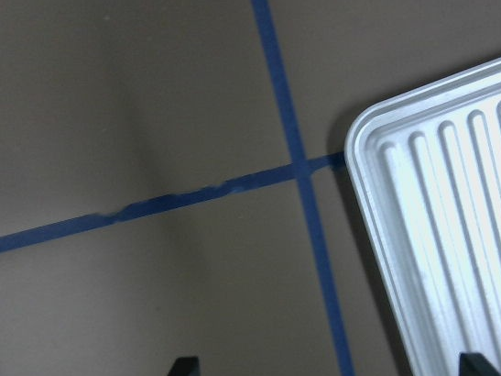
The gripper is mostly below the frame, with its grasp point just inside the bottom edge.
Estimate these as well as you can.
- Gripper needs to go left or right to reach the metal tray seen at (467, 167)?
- Right.
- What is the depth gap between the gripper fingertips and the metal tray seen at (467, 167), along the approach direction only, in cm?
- 14 cm.
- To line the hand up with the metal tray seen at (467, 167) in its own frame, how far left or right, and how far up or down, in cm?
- Right 10 cm, up 7 cm.
